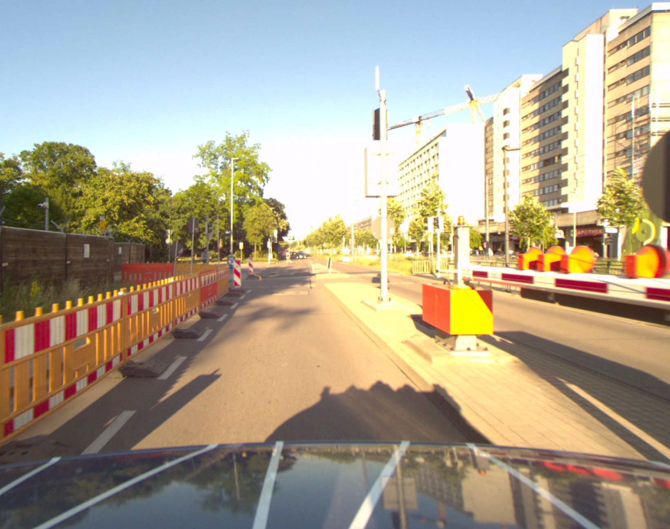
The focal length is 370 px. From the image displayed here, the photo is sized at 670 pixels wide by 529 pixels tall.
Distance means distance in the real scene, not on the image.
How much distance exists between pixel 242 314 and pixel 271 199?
210 ft

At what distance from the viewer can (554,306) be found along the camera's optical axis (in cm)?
325

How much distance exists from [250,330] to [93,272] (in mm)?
6943

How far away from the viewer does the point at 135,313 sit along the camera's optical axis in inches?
193

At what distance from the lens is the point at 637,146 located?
2400 inches

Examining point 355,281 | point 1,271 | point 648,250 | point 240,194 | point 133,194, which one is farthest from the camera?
point 240,194

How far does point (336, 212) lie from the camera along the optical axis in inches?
2386

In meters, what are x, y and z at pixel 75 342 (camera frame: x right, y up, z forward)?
(-2.59, -0.78, 3.38)

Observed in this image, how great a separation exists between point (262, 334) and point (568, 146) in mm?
79808

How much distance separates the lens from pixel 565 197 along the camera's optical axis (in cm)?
7275

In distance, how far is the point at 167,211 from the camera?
44.4 metres

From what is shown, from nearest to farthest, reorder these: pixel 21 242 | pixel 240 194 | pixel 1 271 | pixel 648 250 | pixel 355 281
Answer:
pixel 1 271 → pixel 21 242 → pixel 355 281 → pixel 648 250 → pixel 240 194

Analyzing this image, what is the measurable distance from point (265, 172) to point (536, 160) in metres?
59.0

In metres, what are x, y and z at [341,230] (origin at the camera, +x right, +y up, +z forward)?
(0.69, 5.47, 59.78)

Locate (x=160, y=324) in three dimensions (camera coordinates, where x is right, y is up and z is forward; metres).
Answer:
(-2.92, -0.99, 5.87)

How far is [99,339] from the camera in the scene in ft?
12.5

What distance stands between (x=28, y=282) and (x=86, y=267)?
2996 mm

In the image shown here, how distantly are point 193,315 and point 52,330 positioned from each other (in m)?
2.83

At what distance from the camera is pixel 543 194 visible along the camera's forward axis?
3230 inches

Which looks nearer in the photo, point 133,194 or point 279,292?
point 279,292

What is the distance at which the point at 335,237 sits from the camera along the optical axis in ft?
200

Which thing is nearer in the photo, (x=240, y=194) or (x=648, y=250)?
(x=648, y=250)

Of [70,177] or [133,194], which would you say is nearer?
[133,194]
